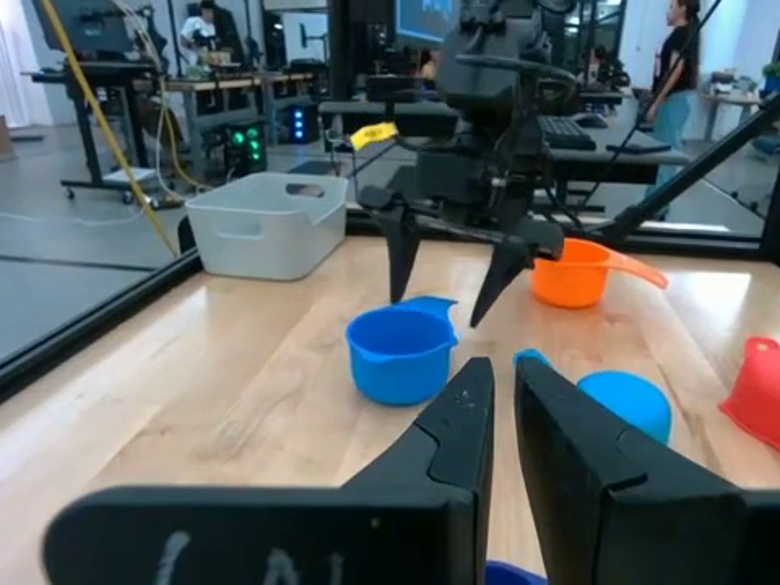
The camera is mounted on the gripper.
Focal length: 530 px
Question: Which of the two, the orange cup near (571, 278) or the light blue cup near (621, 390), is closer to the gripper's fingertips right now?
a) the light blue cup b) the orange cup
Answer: a

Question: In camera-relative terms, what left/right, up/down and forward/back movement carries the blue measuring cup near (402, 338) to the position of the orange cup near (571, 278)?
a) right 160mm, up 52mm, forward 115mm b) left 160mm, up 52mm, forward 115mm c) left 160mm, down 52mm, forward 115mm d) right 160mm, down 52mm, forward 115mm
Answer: a

